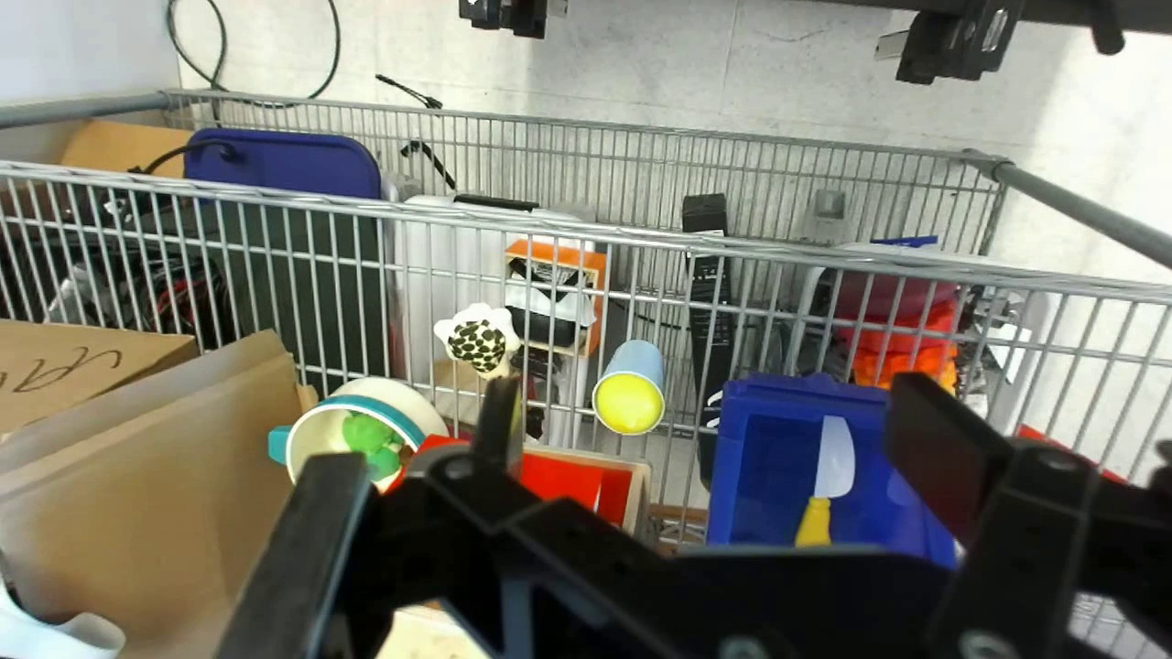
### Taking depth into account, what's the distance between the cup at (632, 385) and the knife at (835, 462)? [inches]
6.8 in

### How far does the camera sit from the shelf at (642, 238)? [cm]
48.4 cm

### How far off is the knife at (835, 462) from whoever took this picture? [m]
0.491 m

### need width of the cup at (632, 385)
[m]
0.045 m

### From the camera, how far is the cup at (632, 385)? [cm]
43.9 cm

